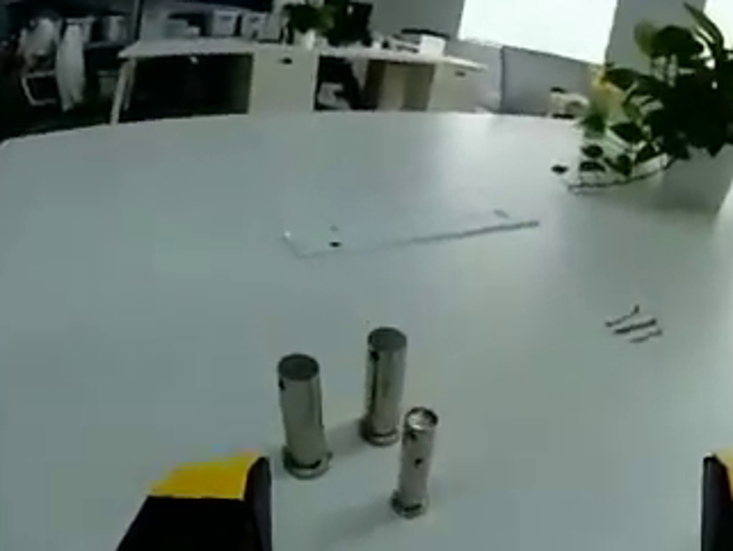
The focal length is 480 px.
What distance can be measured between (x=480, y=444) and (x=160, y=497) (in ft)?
0.66

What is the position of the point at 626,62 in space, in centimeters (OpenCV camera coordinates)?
(149.8, -127.9, 236.1)

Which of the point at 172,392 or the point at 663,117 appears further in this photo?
the point at 663,117

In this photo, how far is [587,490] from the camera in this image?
0.722ft

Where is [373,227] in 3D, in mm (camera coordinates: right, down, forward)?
(7, -49, 495)

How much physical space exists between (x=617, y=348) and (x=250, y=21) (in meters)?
5.06

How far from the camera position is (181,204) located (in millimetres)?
507

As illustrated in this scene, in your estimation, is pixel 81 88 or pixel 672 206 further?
pixel 81 88

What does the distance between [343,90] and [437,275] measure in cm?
392.4

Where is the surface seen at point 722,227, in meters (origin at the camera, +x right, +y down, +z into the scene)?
(0.567, -0.074, 0.620)

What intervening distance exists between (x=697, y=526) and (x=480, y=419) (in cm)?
14.3

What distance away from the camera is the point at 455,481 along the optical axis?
23.1 centimetres

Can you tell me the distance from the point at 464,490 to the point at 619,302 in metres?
0.26

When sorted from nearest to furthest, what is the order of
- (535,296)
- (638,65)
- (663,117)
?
(535,296) < (663,117) < (638,65)

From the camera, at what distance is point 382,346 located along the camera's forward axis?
22.6 cm

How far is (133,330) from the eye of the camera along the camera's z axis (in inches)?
12.44

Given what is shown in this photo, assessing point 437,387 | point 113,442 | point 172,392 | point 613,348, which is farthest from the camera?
point 613,348

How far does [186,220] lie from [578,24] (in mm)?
3215

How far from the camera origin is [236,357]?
0.30 m

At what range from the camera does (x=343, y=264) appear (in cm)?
42.4

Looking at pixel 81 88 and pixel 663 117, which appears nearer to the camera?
pixel 663 117

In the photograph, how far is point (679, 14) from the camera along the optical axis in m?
1.95

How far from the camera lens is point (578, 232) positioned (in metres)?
0.54
